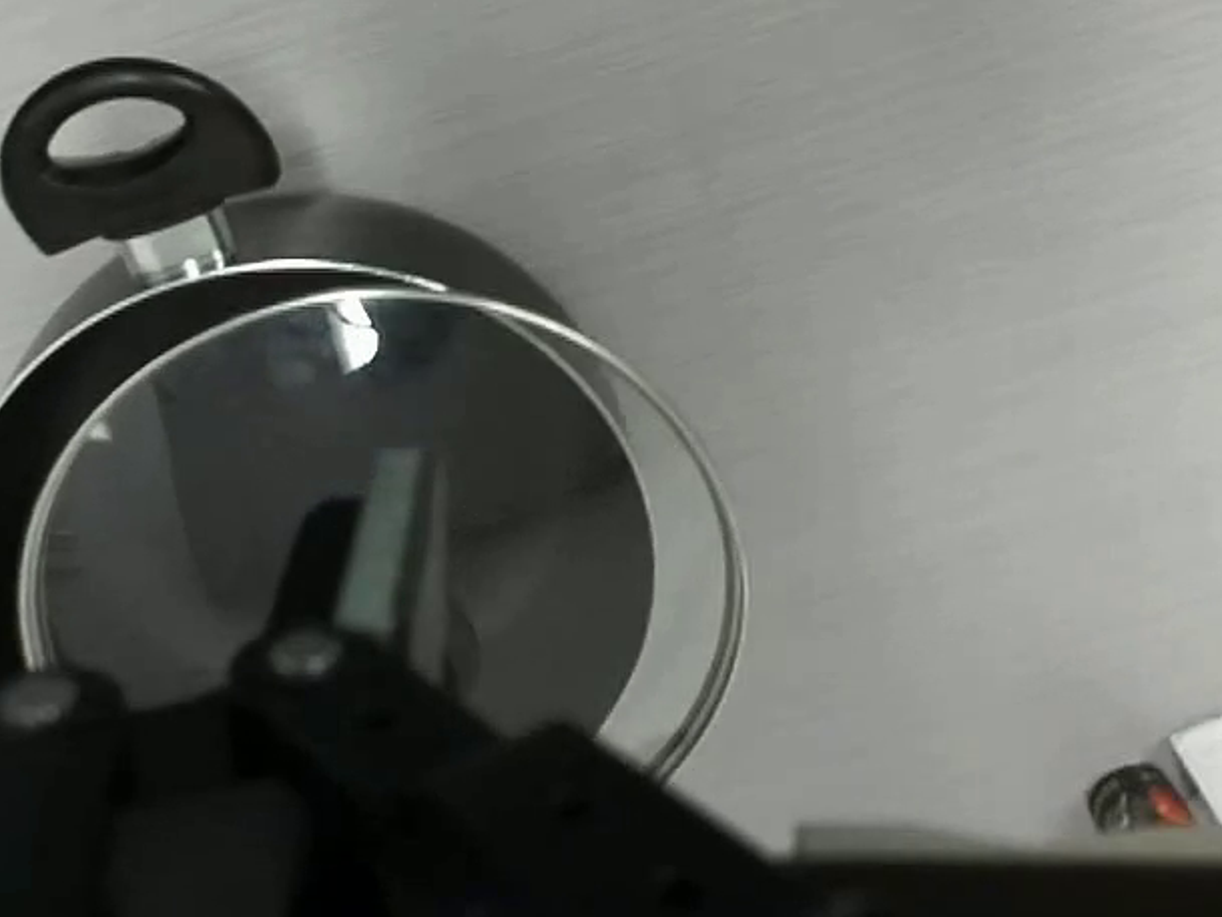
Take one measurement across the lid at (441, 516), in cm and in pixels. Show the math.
Physical span: about 23.1 cm
Edges: (53, 469), (738, 553)
Span in the image = sqrt((738 - 53)^2 + (553 - 469)^2) = 690 px
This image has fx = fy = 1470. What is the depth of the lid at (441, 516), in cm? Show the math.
Depth = focal length * physical span / span in the image = 1470 * 23.1 / 690 = 49.2 cm
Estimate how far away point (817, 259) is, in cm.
59.7
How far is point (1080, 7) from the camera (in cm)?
56.2
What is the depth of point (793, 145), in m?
0.576
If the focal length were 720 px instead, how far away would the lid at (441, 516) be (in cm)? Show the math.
Depth = focal length * physical span / span in the image = 720 * 23.1 / 690 = 24.1 cm
